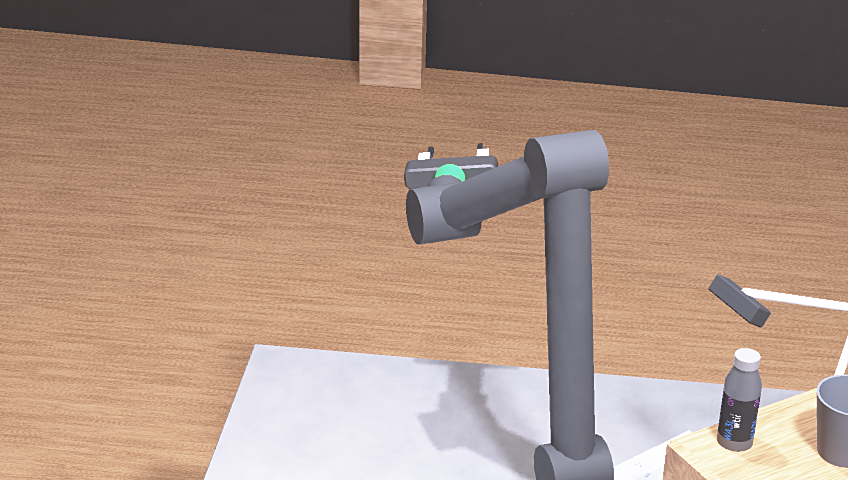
Quick one: is the bottle under 0.03 m wide?
(A) No
(B) Yes
A
